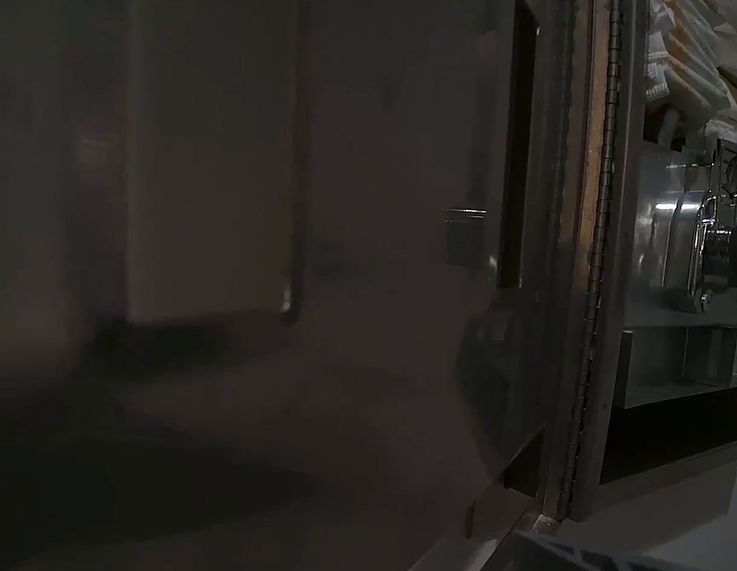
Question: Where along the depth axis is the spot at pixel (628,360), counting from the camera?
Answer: About 30.8 cm.

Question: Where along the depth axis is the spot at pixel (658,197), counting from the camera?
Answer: About 32.3 cm.

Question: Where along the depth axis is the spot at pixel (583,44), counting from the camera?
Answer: About 26.7 cm.

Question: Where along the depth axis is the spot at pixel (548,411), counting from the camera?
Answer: About 28.1 cm.

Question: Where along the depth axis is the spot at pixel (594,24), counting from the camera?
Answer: About 26.8 cm.

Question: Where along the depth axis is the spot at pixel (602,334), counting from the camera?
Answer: About 27.7 cm.

